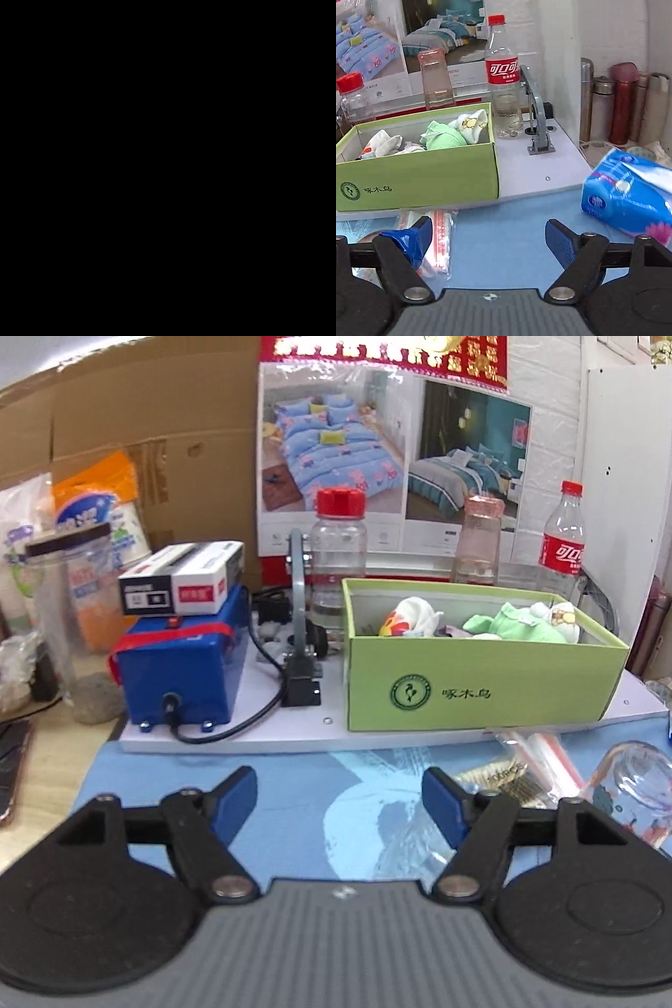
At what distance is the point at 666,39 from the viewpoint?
0.475 m

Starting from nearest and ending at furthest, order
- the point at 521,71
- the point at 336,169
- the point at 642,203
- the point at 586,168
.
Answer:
the point at 642,203 → the point at 336,169 → the point at 586,168 → the point at 521,71

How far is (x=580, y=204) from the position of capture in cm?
34.5

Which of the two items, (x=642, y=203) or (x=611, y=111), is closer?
(x=642, y=203)

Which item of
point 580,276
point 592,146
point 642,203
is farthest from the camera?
point 592,146

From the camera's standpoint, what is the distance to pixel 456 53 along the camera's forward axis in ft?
1.714

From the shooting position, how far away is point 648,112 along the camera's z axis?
584 mm

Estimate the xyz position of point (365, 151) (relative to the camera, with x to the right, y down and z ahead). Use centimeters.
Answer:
(-24.2, -2.8, 38.4)

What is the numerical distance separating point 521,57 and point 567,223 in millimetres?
420

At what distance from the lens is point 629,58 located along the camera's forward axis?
1.909 feet

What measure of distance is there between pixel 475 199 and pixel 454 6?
0.422 metres

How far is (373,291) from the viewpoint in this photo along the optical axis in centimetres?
5.2

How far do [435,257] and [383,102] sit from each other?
0.379 metres

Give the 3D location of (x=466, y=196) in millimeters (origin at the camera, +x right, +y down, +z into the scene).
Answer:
(-52, 40, 345)

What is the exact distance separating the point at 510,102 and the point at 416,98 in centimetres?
20.5

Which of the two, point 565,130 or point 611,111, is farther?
point 611,111

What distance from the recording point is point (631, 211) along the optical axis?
0.266m

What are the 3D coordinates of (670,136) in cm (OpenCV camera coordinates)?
(45.6, -8.1, 56.4)

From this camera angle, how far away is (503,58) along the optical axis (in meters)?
0.412

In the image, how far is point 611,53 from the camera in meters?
0.571

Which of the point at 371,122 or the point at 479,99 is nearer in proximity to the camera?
the point at 371,122

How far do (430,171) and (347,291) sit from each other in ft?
0.903

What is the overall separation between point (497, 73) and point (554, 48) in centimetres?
14.3
